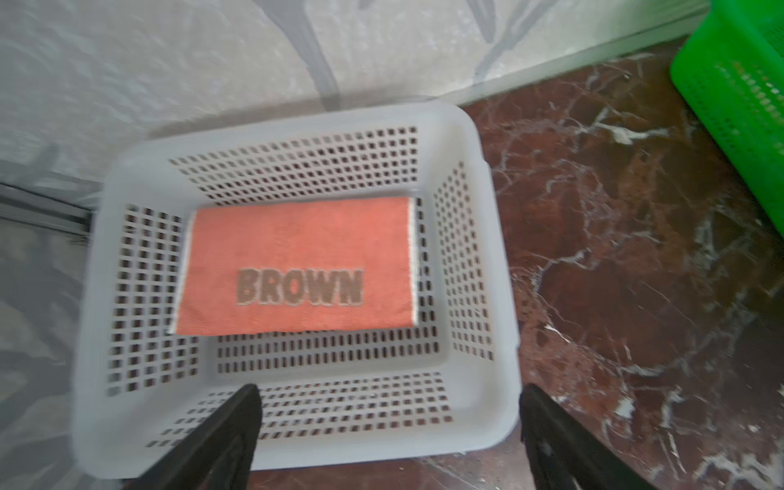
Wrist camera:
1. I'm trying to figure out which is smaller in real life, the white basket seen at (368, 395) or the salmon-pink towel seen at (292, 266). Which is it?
the salmon-pink towel
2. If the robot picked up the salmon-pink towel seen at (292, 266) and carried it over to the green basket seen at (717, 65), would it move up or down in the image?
up
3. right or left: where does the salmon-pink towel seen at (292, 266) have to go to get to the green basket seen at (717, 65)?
right
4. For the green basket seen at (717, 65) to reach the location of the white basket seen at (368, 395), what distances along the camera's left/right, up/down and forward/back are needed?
36.4 cm left, 30.8 cm down and 3.2 cm back
